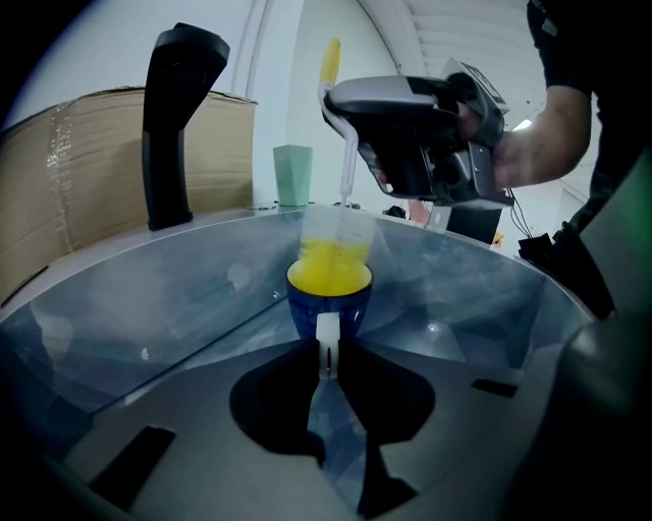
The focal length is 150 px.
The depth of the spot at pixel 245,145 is 0.224 meters.
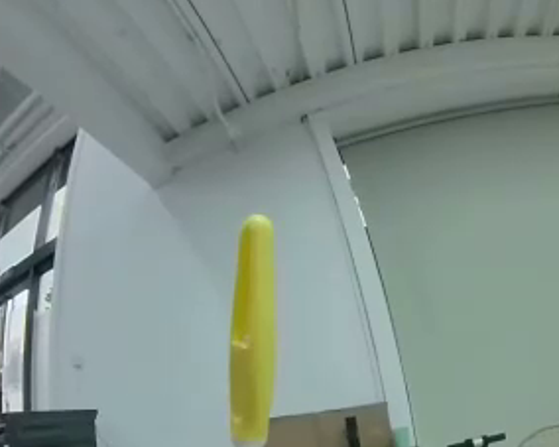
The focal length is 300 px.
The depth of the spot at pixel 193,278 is 1.706 meters.
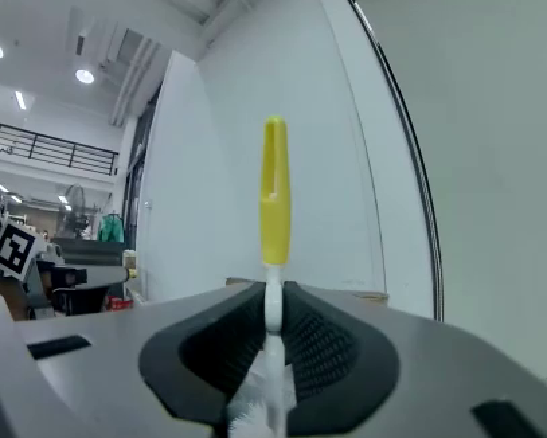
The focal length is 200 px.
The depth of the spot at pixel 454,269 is 0.491 meters.
